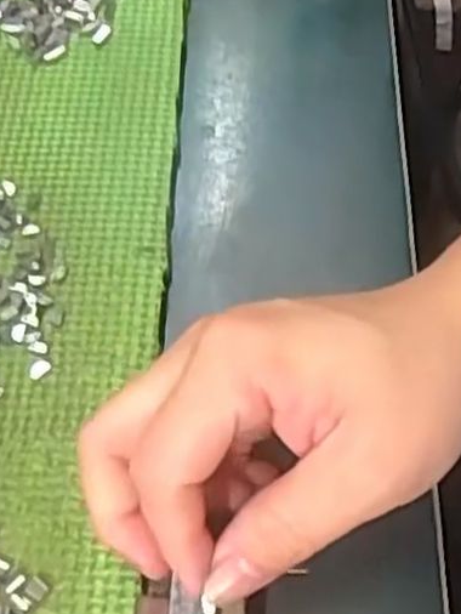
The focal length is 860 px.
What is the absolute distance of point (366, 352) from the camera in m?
0.225

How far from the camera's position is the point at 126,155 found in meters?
0.341

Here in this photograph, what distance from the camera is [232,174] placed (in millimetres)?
345

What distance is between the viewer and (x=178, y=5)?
37.2 cm

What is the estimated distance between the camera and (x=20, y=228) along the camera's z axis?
32.8cm

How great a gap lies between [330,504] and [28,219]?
6.59 inches

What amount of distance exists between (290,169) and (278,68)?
0.169ft

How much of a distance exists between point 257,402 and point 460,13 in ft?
0.899

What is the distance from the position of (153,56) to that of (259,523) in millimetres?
211

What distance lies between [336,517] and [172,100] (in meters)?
0.194

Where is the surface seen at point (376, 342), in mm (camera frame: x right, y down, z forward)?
(39, 9, 226)

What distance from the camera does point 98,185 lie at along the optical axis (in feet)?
1.100

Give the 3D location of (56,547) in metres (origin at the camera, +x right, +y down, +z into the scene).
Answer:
(-0.053, 0.073, 0.280)

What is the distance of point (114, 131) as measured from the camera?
34.8cm

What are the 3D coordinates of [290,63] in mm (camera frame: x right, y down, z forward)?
(26, -106, 366)

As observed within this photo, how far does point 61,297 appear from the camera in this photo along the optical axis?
12.39 inches

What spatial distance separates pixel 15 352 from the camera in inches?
12.07
